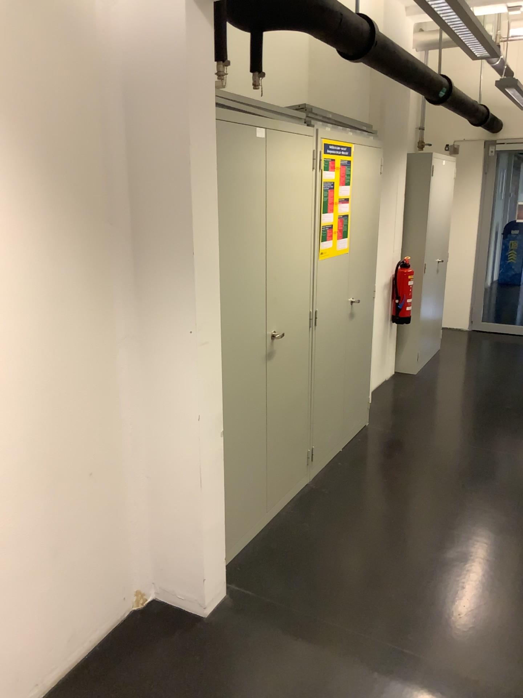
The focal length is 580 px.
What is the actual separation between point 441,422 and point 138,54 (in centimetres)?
317

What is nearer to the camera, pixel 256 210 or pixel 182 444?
pixel 182 444

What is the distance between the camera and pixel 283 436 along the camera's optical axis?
9.73 ft

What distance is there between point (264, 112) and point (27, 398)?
61.1 inches

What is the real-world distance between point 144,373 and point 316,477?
1567 mm

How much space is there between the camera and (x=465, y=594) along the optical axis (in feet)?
7.75

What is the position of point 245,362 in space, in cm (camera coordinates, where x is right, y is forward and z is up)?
(-7, 255, -9)

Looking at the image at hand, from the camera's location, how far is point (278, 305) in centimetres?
277

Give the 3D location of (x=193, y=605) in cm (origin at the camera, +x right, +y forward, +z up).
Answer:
(-26, 228, -104)

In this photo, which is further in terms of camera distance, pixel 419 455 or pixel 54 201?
pixel 419 455

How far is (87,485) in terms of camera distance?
6.63 feet

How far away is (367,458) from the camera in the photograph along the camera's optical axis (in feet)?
11.8

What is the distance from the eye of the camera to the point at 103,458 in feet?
6.84

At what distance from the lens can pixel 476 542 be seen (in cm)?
270

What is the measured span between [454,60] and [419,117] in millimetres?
915

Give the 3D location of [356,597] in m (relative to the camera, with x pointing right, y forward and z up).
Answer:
(0.39, 2.34, -1.03)

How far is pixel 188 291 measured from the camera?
1935mm

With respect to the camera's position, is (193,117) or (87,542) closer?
(193,117)

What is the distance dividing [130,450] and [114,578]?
19.5 inches

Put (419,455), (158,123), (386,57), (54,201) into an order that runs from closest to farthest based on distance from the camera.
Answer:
(54,201) → (158,123) → (386,57) → (419,455)

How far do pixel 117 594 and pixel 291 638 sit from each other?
69 centimetres

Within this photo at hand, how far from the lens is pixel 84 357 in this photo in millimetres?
1934

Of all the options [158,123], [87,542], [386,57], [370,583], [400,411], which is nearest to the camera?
[158,123]
